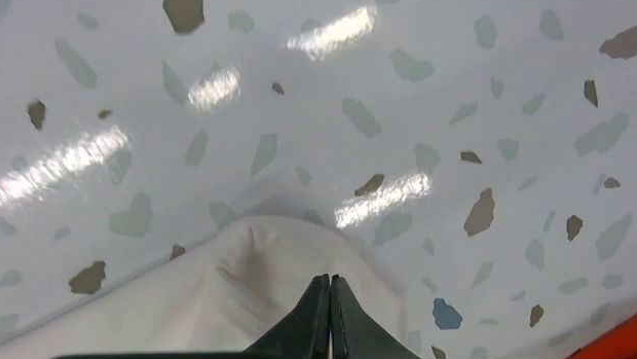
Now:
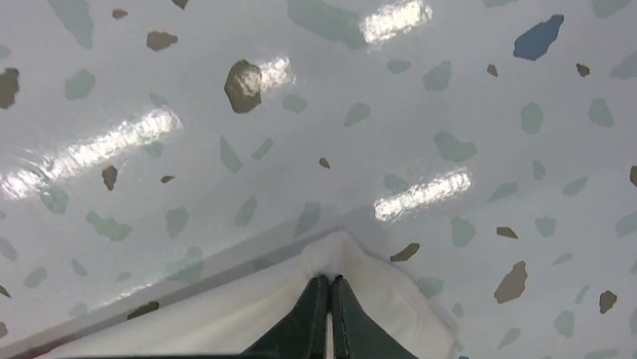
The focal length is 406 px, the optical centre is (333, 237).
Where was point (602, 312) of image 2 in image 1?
[570, 239]
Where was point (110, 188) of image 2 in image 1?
[39, 128]
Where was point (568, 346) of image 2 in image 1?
[541, 278]
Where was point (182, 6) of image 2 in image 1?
out of view
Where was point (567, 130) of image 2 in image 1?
[520, 44]
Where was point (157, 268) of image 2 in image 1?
[101, 221]
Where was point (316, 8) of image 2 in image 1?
out of view
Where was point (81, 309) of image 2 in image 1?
[13, 277]
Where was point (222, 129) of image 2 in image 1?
[163, 53]
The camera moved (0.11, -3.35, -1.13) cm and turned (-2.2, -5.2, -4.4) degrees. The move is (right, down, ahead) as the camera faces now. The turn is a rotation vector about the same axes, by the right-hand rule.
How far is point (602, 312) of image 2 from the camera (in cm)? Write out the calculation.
Match in image 1: (570, 239)
Lens distortion: small
Corrected for the turn = (570, 239) rotated by (2.2, 5.2, 4.4) degrees = (622, 244)
Shift in y = 244 − 312 = -68 px
Pixels from centre = 244 − 237 = 7 px
Depth = (focal length × move down − pixels from centre × move ahead) ÷ shift = (406 × (-3.35) − 7 × (-1.13)) ÷ (-68) = (-1360.1 − (-7.91)) ÷ (-68) = -1352.19 ÷ (-68) = 19.9 cm
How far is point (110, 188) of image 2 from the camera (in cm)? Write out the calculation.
Match in image 1: (39, 128)
Lens distortion: small
Corrected for the turn = (39, 128) rotated by (2.2, 5.2, 4.4) degrees = (98, 98)
Shift in y = 98 − 188 = -90 px
Pixels from centre = 98 − 237 = -139 px
Depth = (focal length × move down − pixels from centre × move ahead) ÷ shift = (406 × (-3.35) − (-139) × (-1.13)) ÷ (-90) = (-1360.1 − 157.07) ÷ (-90) = -1517.17 ÷ (-90) = 16.9 cm
